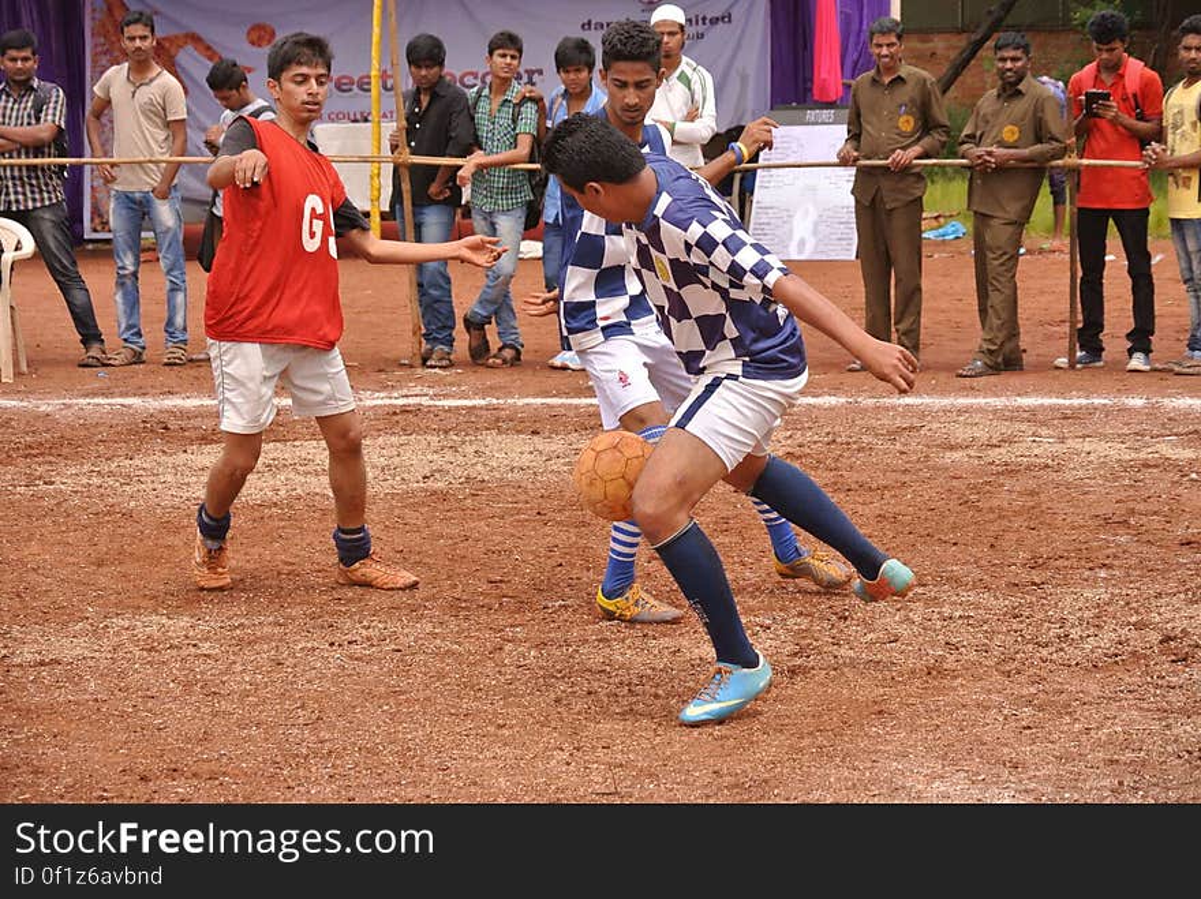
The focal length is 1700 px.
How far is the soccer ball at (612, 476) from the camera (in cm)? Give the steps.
Edges: (626, 430), (600, 518)
True size ≈ 28.2 cm
Size in pixels = √((626 - 600)² + (518 - 430)²) = 92 px
Depth = focal length × true size / size in pixels = 1700 × 28.2 / 92 = 521.1 cm
